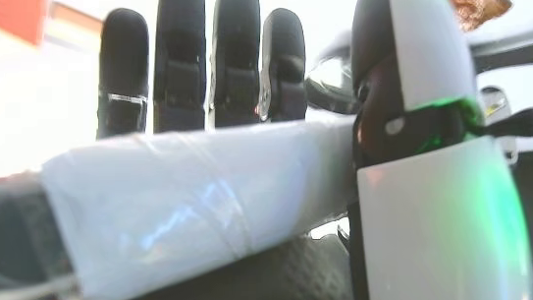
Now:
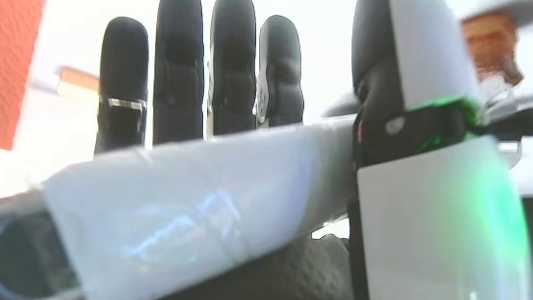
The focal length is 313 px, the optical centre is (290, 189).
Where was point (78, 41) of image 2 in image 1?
out of view
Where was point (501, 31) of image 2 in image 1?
out of view
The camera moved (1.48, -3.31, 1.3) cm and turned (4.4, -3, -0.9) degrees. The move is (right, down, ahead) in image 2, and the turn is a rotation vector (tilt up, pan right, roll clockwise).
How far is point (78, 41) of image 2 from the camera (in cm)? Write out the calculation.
Match in image 1: out of view, so can't triangulate
Depth ≈ 22.4 cm
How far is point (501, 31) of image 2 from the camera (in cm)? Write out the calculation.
Match in image 1: out of view, so can't triangulate
Depth ≈ 16.4 cm
